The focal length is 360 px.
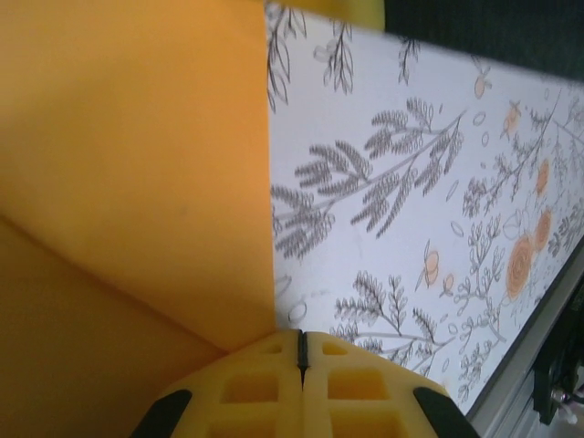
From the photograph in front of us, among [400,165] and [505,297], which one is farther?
[505,297]

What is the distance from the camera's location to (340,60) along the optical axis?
9.2 centimetres

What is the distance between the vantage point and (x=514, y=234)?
0.196 meters

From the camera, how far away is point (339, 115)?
3.72 inches

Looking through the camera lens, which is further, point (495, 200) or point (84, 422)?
point (495, 200)

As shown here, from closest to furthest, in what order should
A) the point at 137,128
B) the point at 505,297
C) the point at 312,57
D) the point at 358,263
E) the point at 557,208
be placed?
the point at 137,128 < the point at 312,57 < the point at 358,263 < the point at 505,297 < the point at 557,208

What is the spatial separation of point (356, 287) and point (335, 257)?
0.050 feet

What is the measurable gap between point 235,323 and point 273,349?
0.011 m

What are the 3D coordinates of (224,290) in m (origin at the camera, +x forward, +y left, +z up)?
(0.080, 0.016, -0.016)

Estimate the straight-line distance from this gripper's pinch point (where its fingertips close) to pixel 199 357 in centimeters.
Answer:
2.7

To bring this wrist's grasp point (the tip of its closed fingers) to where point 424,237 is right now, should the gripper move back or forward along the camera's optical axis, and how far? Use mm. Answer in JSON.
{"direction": "forward", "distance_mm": 39}

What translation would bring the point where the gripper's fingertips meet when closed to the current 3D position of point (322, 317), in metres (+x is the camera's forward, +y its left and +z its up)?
(0.008, -0.006, 0.006)

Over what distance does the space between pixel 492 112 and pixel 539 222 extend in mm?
110

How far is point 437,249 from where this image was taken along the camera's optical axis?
141 millimetres

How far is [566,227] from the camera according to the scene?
0.270 metres

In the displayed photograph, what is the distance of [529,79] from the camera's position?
0.581ft

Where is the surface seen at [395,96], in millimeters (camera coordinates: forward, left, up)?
(109, -31, 38)

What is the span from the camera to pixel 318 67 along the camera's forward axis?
0.287 ft

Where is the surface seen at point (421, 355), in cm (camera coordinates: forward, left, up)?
(14.5, -5.2, -5.6)

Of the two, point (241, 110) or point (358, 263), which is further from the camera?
point (358, 263)

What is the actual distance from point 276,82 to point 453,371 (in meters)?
0.160

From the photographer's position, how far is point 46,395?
0.064 metres

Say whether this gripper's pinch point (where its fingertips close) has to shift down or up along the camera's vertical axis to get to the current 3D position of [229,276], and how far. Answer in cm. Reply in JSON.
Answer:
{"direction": "up", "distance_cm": 2.2}

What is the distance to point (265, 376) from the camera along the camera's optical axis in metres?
0.070

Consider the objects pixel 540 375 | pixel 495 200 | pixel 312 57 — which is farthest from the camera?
pixel 540 375

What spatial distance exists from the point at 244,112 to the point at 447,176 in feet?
0.306

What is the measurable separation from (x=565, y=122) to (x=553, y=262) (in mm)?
102
